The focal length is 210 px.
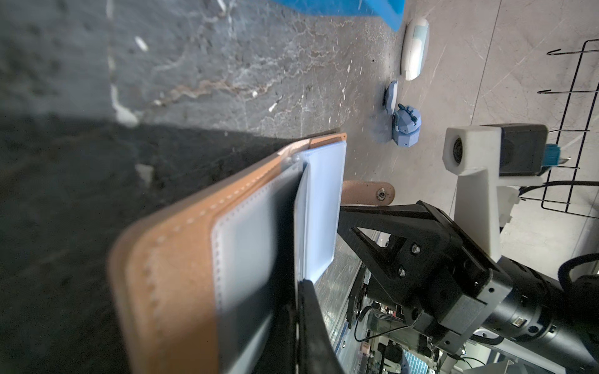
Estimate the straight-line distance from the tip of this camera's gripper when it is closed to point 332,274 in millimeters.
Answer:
143

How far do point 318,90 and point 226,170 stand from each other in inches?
3.04

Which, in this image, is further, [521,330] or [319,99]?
[521,330]

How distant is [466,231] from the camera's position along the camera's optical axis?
0.519 ft

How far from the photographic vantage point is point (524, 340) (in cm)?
15.4

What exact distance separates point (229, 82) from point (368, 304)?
0.492 m

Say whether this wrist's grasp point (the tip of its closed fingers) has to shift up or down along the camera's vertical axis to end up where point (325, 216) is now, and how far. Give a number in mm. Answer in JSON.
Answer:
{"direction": "up", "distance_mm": 25}

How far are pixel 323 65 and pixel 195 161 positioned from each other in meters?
0.096

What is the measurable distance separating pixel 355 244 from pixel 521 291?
0.116m

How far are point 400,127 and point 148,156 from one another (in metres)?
0.508

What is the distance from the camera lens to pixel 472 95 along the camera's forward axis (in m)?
0.544

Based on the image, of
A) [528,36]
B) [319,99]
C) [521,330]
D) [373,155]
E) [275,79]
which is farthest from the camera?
[528,36]

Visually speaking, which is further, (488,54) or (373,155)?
(488,54)

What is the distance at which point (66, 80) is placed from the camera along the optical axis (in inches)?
1.44

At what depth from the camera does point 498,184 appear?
13.4cm

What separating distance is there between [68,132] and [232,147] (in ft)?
0.130

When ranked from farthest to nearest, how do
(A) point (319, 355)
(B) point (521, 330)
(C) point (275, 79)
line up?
1. (B) point (521, 330)
2. (C) point (275, 79)
3. (A) point (319, 355)

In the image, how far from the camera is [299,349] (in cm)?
6.4

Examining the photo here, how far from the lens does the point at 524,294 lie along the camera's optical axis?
0.148 m

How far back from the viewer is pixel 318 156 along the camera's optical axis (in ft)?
0.403

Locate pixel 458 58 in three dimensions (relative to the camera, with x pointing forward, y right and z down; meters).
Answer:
(0.545, 0.417, -0.289)

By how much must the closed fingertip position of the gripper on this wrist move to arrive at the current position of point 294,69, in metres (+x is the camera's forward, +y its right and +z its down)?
(0.004, -0.001, -0.098)

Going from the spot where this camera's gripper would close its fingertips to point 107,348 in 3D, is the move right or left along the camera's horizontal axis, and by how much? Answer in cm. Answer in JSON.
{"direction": "left", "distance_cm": 4.4}

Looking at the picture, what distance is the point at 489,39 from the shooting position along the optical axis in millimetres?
510

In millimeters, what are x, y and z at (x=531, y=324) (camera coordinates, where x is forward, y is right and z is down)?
(147, 163, 97)

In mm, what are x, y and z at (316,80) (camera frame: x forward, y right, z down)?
(119, 10, -51)

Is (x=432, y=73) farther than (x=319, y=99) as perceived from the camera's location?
Yes
